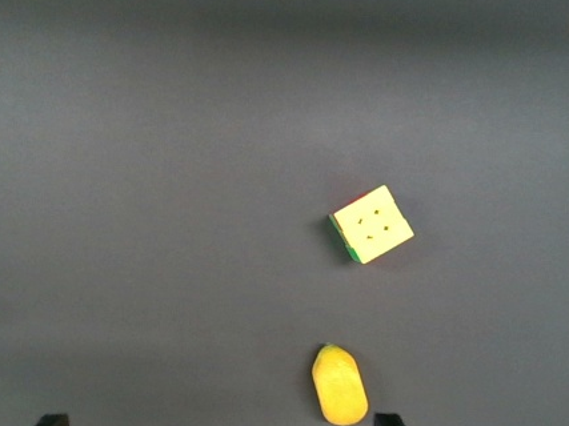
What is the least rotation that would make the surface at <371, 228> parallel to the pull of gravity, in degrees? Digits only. 86
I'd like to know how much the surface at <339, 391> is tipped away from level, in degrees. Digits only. 4
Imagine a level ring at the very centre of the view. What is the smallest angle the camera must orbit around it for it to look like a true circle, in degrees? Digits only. 2
